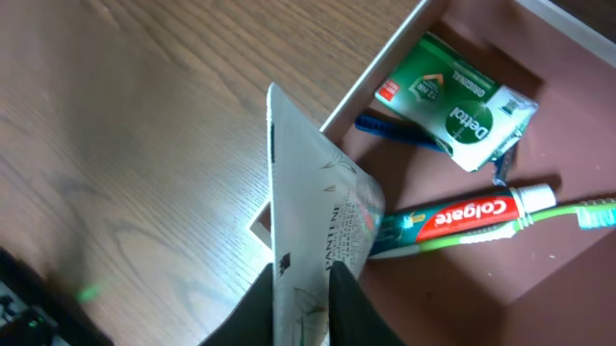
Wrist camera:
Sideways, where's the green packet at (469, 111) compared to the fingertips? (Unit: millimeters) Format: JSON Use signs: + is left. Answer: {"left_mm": -103}
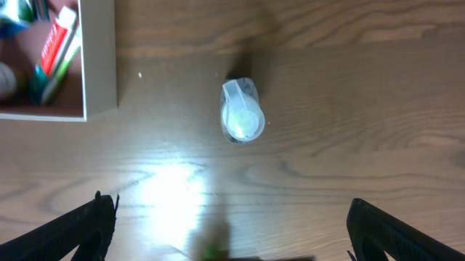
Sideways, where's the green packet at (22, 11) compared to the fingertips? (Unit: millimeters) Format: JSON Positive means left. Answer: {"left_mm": 266}
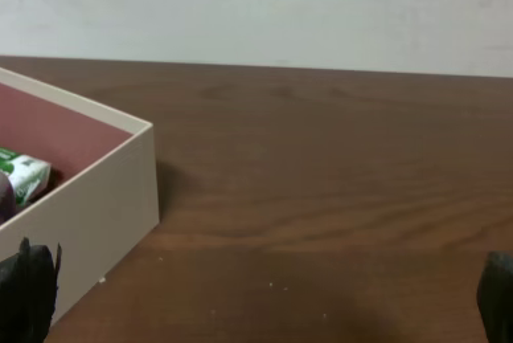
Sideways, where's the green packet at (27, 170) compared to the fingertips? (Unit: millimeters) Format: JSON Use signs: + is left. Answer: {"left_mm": 192}
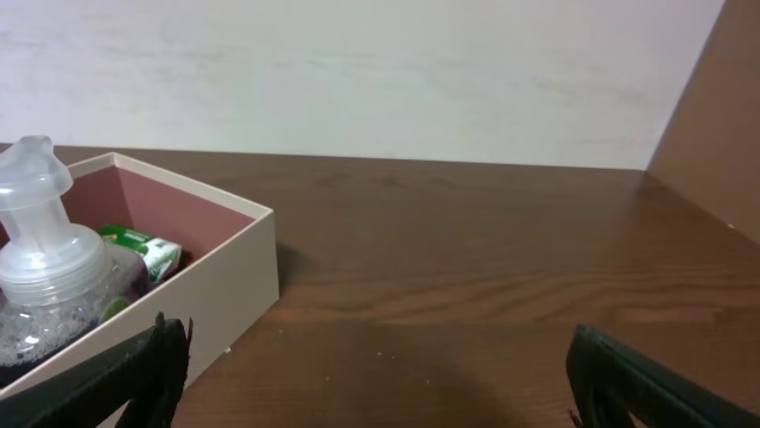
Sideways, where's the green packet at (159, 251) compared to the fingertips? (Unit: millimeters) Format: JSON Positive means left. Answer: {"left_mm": 193}
